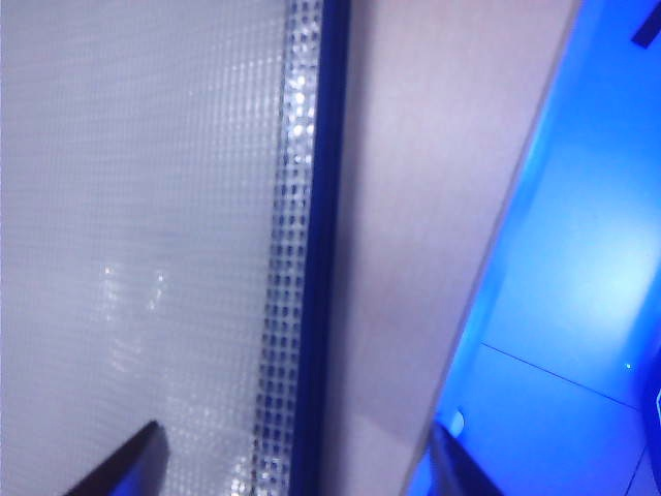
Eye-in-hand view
Estimate the camera's range to the surface at x=112, y=408. In mm, please.
Answer:
149
what depth is the surface at x=114, y=147 at
In mm, please.
Answer:
154
Which object has the greater depth, the surface at x=164, y=382 or the surface at x=452, y=354?
Answer:
surface at x=164, y=382
Please tell me the depth of the surface at x=187, y=183 as seen from the camera. In mm, please.
Answer:
137
How far does the camera sit from the surface at x=92, y=353 in mm?
Answer:
155
